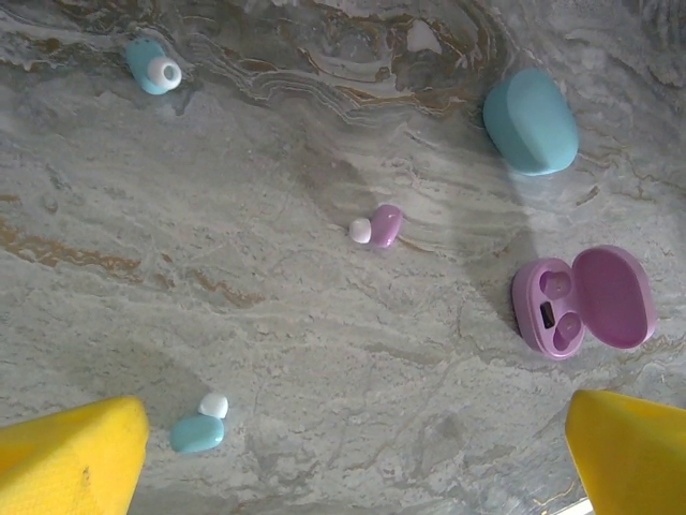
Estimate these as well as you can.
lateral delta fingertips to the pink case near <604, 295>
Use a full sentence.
In the left-right direction, the pink case near <604, 295> is displaced from the claw by 14.1 centimetres to the right.

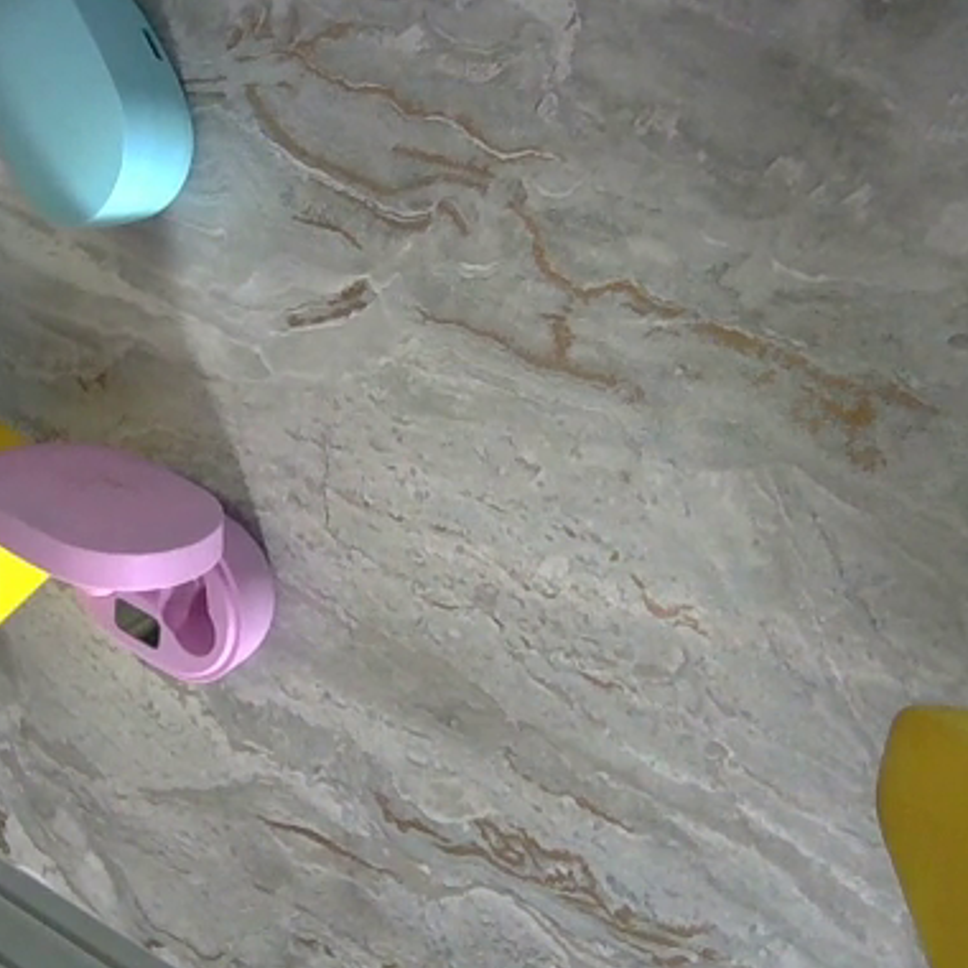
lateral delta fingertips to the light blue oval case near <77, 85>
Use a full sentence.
In the left-right direction, the light blue oval case near <77, 85> is displaced from the claw by 6.8 centimetres to the left.

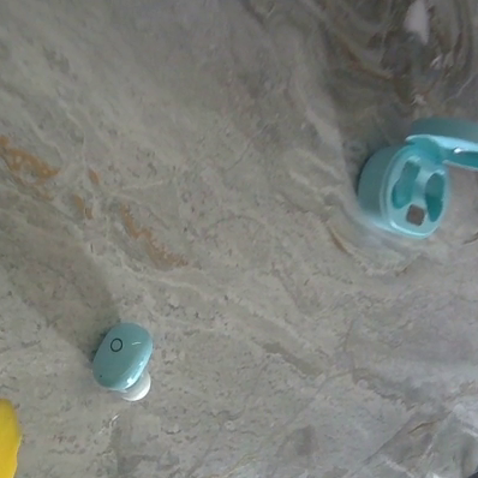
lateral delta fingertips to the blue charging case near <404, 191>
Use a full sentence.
In the left-right direction, the blue charging case near <404, 191> is displaced from the claw by 7.1 centimetres to the right.

